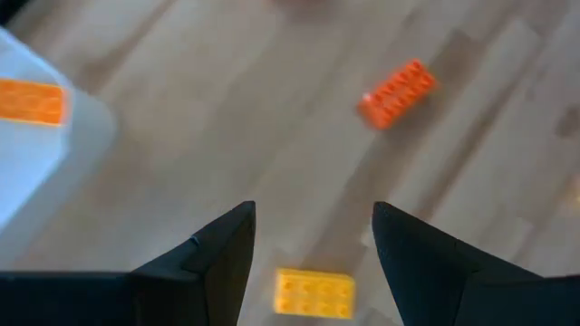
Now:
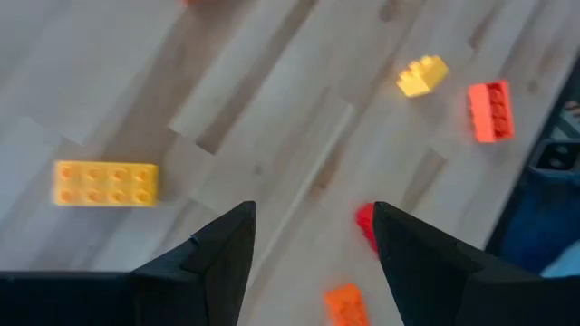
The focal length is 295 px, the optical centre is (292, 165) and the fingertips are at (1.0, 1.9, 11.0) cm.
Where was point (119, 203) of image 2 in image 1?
[325, 315]
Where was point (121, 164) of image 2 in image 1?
[326, 278]
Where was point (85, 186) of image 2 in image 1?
[300, 298]
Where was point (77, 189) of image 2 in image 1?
[294, 300]
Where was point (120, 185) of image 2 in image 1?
[327, 299]
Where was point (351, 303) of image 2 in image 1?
out of view
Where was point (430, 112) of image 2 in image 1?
out of view
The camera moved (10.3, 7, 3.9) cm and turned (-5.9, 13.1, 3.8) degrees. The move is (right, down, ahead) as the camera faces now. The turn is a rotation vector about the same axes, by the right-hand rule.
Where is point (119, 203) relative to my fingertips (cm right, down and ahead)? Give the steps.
In image 1: (325, 315)
Lens distortion: small
Without the rotation = (325, 315) rotated by (5.9, -13.1, -3.8) degrees = (266, 278)
Parallax in x = 266 - 119 = 147 px
Pixels from centre = 266 - 292 = -26 px
Depth = (focal length * move right - pixels from centre * move ahead) / parallax = (295 * 10.3 - (-26) * 3.9) / 147 = (3038.5 - (-101.4)) / 147 = 3139.9 / 147 = 21.4 cm
Right of the camera ≈ -12.7 cm
Down from the camera ≈ 2.8 cm
Offset = (right, down, depth) - fingertips = (-12.7, 2.8, 21.4) - (1.0, 1.9, 11.0) = (-13.7, 0.9, 10.4) cm
Between the fingers? no
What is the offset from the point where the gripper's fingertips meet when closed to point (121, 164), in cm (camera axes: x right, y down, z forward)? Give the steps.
In image 1: (326, 278)
Lens distortion: small
Without the rotation = (326, 278) rotated by (5.9, -13.1, -3.8) degrees = (264, 244)
Parallax in x = 264 - 121 = 143 px
Pixels from centre = 264 - 292 = -28 px
Depth = (focal length * move right - pixels from centre * move ahead) / parallax = (295 * 10.3 - (-28) * 3.9) / 143 = (3038.5 - (-109.2)) / 143 = 3147.7 / 143 = 22.0 cm
Right of the camera = (x - centre x) * depth / focal length = (121 - 292) * 22.0 / 295 = -12.8 cm
Down from the camera = (y - centre y) * depth / focal length = (164 - 165) * 22.0 / 295 = -0.1 cm
Offset = (right, down, depth) - fingertips = (-12.8, -0.1, 22.0) - (1.0, 1.9, 11.0) = (-13.8, -2.0, 11.0) cm
Between the fingers? no
